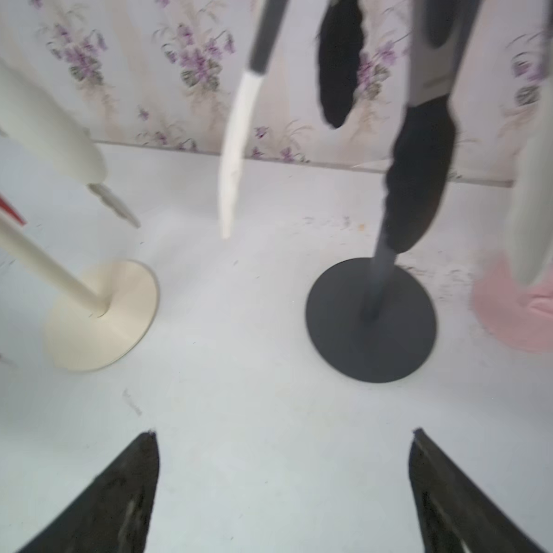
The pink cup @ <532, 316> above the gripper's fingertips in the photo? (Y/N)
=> Y
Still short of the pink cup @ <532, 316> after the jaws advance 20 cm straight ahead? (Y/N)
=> N
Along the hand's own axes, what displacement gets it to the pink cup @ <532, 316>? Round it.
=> Right 0.22 m, then down 0.07 m, then forward 0.17 m
